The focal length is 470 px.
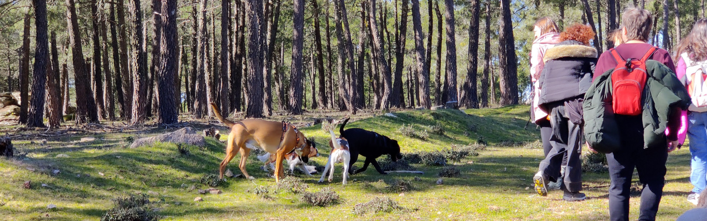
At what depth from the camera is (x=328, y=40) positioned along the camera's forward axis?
102 ft

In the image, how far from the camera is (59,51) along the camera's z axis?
29.7 meters

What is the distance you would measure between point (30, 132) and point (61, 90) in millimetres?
11404

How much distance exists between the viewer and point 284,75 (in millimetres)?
45969

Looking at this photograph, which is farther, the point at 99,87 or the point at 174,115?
the point at 99,87

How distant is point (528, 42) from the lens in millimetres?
37219

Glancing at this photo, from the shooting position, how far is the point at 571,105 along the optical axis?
17.2 feet

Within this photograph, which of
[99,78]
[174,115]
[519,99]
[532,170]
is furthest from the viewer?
[519,99]

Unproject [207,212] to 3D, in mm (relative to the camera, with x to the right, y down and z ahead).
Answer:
(-1890, 1315, 6105)

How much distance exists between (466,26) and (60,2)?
24768mm

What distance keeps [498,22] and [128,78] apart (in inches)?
927

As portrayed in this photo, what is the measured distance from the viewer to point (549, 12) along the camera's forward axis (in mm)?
29078

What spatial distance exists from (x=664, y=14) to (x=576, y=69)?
108 feet

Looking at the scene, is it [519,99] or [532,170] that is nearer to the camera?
[532,170]

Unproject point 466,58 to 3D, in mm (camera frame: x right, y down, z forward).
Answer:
(8916, -4087, 37344)

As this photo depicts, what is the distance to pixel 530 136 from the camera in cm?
1673

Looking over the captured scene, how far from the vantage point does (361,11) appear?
25312 mm

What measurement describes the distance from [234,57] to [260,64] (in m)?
2.75

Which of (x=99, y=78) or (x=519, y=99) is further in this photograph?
(x=519, y=99)

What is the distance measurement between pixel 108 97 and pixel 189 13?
24.5 ft

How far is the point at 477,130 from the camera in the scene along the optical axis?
1605 centimetres

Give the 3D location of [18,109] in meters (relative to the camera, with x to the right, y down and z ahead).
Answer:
(-16.16, -0.03, 22.78)

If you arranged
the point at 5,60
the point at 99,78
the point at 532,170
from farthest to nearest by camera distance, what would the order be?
the point at 5,60 > the point at 99,78 > the point at 532,170
